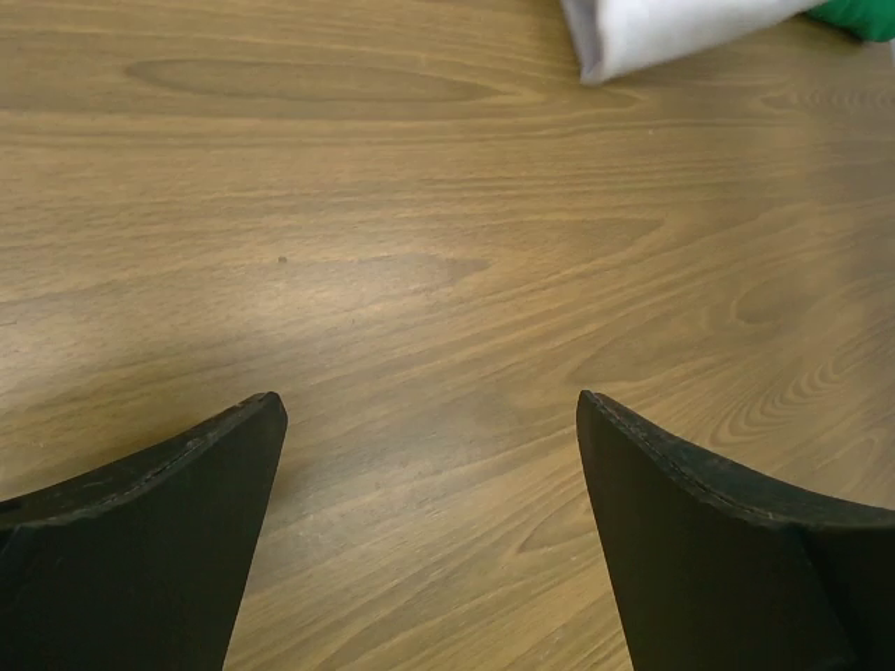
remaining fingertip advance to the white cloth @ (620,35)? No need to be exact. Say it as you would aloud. Two hundred five millimetres
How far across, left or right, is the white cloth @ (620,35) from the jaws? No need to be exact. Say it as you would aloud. Ninety millimetres right
